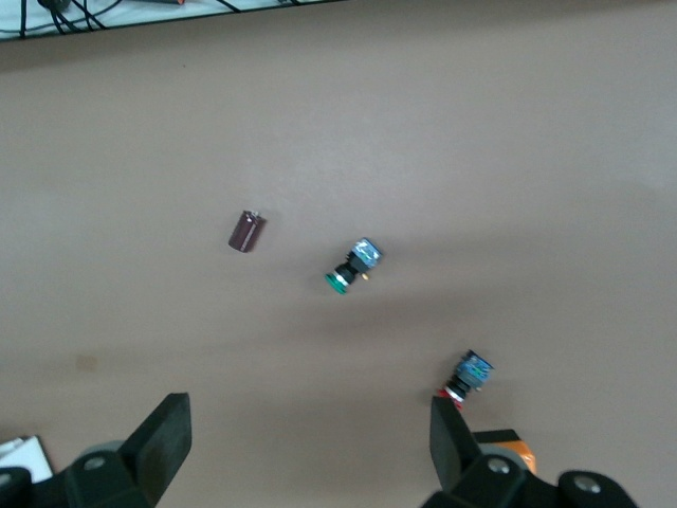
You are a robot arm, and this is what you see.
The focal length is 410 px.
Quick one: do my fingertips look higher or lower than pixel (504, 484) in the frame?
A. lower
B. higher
B
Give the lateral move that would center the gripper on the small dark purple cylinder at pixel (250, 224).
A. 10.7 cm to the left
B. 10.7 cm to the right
A
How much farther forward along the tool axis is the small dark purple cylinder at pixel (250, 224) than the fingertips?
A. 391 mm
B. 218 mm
A
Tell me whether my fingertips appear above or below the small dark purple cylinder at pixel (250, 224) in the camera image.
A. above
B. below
B
